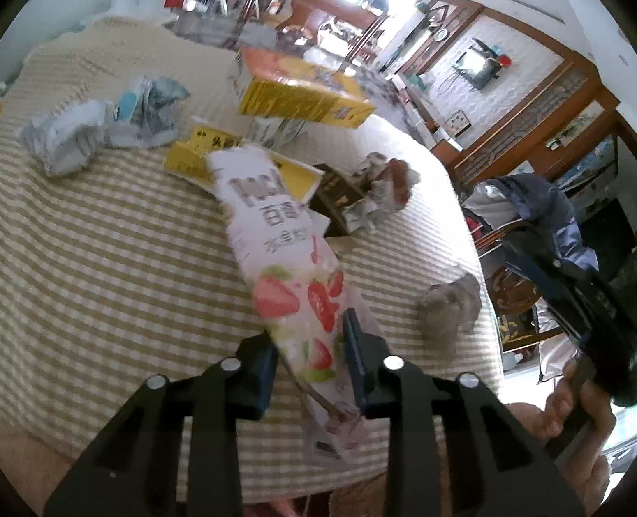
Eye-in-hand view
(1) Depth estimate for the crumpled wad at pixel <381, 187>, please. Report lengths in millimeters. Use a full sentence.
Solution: Measured from the camera, the crumpled wad at pixel <381, 187> is 220 mm away.
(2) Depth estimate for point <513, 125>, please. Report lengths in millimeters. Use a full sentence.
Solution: Measured from the camera, point <513, 125> is 1684 mm away.
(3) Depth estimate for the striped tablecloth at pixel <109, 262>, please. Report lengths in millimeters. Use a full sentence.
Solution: Measured from the camera, the striped tablecloth at pixel <109, 262> is 122 mm away.
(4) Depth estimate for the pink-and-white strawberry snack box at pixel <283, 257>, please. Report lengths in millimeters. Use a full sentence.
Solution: Measured from the camera, the pink-and-white strawberry snack box at pixel <283, 257> is 109 mm away.
